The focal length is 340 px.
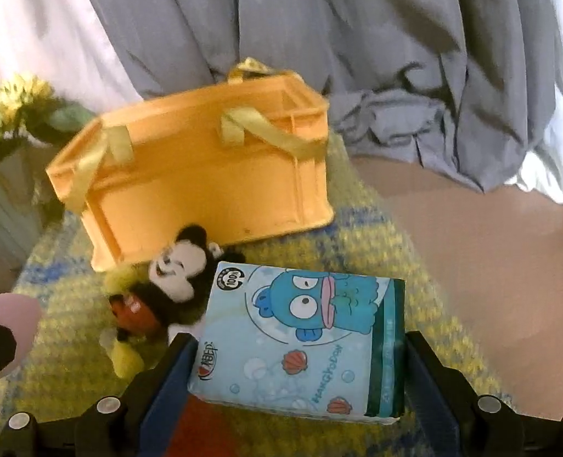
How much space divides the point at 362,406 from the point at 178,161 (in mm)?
272

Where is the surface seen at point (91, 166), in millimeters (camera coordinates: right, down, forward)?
(-174, -58, 273)

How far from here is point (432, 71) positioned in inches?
17.63

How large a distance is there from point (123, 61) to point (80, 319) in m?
0.423

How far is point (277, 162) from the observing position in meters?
0.326

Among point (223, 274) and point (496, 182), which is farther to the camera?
point (496, 182)

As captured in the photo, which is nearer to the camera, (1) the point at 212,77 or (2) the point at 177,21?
(2) the point at 177,21

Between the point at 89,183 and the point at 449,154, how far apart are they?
0.488 metres

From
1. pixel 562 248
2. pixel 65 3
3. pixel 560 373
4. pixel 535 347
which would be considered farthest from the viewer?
pixel 65 3

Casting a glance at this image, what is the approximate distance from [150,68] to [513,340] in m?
0.556

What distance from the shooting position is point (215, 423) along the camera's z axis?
172 mm

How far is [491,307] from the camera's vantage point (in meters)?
0.265

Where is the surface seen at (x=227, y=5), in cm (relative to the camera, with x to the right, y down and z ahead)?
(-7.9, -31.5, 39.8)

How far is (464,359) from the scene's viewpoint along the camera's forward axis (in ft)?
0.731

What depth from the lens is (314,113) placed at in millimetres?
294

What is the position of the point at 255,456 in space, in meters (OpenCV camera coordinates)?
(-0.019, 0.151, 0.189)

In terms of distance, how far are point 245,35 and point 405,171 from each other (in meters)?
0.307

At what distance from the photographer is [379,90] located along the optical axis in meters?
0.523

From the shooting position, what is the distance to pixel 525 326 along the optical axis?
239mm

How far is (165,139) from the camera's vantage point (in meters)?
0.285

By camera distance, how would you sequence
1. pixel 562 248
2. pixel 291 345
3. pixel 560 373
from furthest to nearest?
pixel 562 248 > pixel 560 373 > pixel 291 345

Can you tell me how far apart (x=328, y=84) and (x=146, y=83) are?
0.307 m
